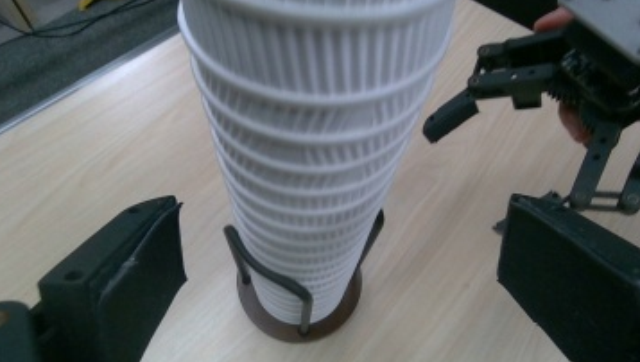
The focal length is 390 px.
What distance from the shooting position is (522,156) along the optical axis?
1.462 feet

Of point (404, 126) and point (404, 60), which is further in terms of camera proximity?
point (404, 126)

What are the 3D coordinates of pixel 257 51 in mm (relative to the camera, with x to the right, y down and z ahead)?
(-15, -30, 91)

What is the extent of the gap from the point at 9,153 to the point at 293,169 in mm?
404

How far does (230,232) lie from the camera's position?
9.10 inches

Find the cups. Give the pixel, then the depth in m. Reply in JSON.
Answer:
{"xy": [318, 155], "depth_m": 0.119}

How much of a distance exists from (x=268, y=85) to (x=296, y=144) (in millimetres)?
21

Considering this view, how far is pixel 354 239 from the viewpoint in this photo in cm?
18.4

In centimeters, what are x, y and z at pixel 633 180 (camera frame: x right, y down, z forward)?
(16.2, 0.0, 20.7)

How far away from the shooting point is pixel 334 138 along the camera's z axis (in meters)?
0.112

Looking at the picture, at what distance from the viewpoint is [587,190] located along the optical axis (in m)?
0.214

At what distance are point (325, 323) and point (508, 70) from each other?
8.97 inches

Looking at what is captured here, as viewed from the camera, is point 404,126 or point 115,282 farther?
point 404,126

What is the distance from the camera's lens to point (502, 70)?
0.866ft

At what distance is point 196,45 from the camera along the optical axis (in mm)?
104

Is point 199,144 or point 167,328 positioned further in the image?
point 199,144

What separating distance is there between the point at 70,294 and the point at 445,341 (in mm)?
327

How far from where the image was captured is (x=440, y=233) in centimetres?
38.3
